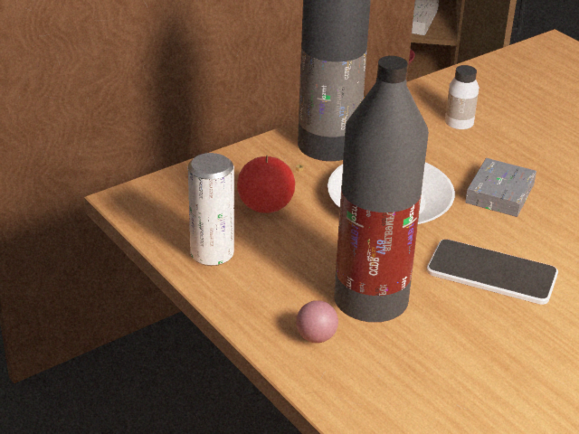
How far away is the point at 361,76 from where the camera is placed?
1505 mm

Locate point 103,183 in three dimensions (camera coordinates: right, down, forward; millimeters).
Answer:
(-324, -57, 1958)

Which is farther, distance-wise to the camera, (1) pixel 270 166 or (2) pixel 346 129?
(1) pixel 270 166

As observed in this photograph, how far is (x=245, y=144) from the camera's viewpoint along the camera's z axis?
1590 millimetres

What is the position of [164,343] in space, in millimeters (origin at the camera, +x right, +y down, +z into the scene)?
(-241, 243, 2165)

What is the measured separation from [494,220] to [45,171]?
31.13 inches

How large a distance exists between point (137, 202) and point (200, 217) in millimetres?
177

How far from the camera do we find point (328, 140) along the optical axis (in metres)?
1.541

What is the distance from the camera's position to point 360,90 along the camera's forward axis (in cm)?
151.9

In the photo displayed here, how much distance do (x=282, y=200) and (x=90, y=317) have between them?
2.604ft

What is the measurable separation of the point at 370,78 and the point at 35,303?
785 millimetres

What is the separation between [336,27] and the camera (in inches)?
56.72

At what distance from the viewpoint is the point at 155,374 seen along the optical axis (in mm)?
2094

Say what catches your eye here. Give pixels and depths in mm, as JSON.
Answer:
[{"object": "bottle", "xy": [380, 198], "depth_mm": 1187}, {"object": "phone", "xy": [493, 271], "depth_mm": 1357}]

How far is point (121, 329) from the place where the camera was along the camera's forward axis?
2166 mm

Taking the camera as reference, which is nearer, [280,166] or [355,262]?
[355,262]

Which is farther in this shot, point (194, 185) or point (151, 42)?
point (151, 42)

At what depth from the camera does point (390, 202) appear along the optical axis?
1.191 metres
